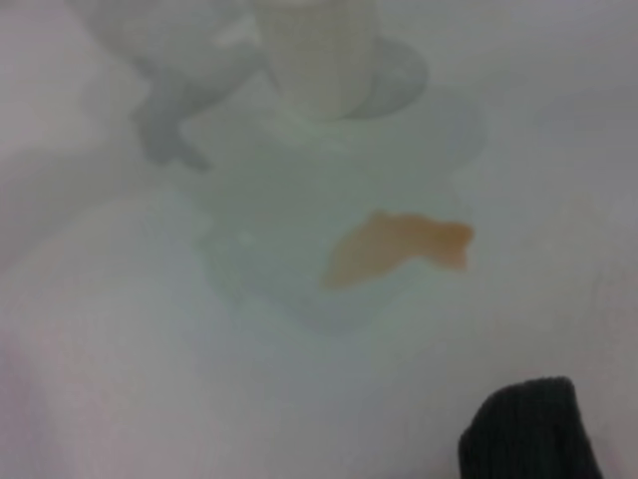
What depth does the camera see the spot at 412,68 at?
about 374 millimeters
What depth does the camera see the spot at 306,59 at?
about 312 millimeters
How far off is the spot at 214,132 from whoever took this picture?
about 360 millimeters
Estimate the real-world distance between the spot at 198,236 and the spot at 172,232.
about 15 millimeters
